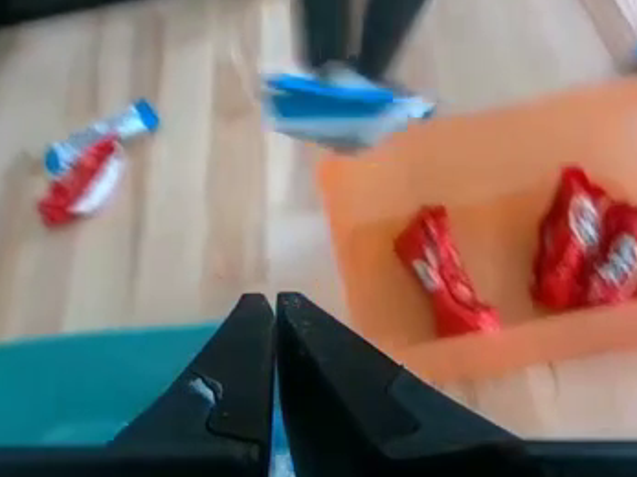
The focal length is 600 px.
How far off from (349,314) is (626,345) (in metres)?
0.135

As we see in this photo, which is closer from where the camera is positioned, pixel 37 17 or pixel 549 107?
pixel 549 107

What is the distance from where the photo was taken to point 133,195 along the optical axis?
0.416 meters

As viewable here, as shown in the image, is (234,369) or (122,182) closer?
(234,369)

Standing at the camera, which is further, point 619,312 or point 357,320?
point 357,320

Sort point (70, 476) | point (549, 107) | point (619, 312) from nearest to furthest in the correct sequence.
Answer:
point (70, 476), point (619, 312), point (549, 107)

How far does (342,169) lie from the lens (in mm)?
338

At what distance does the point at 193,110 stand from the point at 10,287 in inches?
7.47

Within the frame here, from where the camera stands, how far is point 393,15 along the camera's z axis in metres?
0.154

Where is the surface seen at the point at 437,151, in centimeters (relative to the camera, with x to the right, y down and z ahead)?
(6.5, -4.9, 34.4)

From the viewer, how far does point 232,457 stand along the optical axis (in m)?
0.035

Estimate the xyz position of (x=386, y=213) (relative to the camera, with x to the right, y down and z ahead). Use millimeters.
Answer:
(40, -15, 375)

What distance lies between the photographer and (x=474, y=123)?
0.331 m

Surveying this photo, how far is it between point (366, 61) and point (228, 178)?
0.882 ft

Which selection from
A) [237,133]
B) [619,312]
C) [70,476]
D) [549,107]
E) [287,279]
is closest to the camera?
[70,476]

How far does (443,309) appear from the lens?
31.9 centimetres

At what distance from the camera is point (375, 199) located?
0.367 meters

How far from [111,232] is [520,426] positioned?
273 millimetres

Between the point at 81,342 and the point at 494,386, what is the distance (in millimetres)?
205

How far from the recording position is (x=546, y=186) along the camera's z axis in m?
0.372

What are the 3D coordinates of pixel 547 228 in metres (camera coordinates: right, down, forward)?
(0.121, -0.006, 0.342)

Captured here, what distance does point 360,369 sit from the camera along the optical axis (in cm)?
7.7

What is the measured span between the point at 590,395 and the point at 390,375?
26.9 cm
